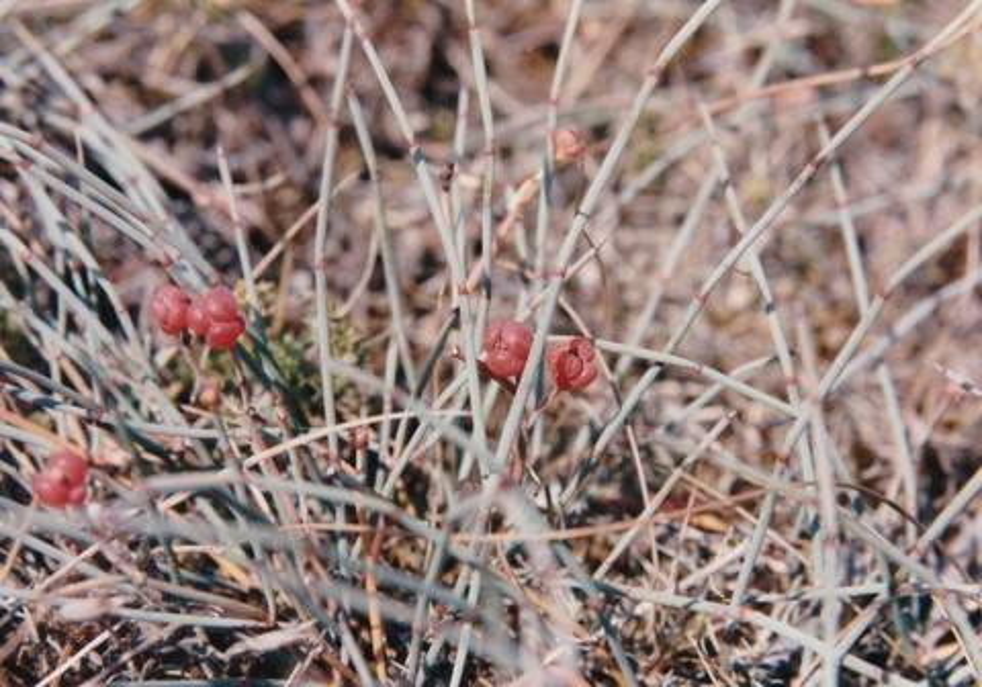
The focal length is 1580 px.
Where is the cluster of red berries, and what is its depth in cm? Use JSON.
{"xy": [557, 356], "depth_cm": 19.4}
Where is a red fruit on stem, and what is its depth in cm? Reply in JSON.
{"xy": [217, 317], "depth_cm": 18.8}
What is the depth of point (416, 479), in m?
0.23
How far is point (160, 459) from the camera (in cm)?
21.4
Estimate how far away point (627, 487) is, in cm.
23.8
